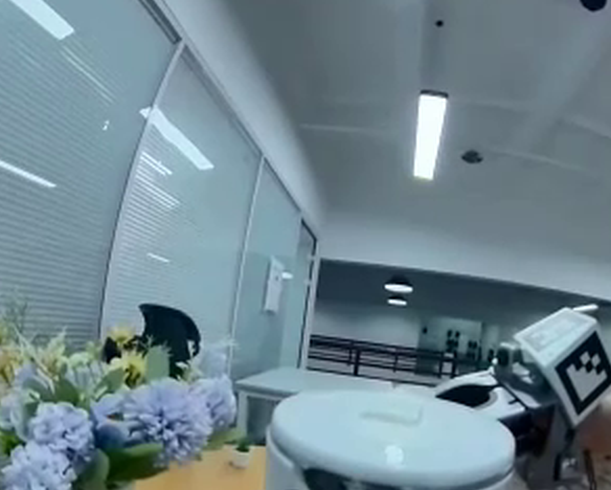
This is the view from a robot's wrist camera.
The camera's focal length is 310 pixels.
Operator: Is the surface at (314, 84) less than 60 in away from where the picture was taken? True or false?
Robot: False.
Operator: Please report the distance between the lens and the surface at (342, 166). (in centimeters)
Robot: Around 430.5 cm.
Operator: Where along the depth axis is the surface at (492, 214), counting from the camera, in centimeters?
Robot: Around 377.3 cm.
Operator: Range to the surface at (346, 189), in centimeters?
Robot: Around 435.4 cm.
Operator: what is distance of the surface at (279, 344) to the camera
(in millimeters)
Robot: Around 3066 mm.
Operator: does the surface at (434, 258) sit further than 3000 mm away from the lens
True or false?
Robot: True.
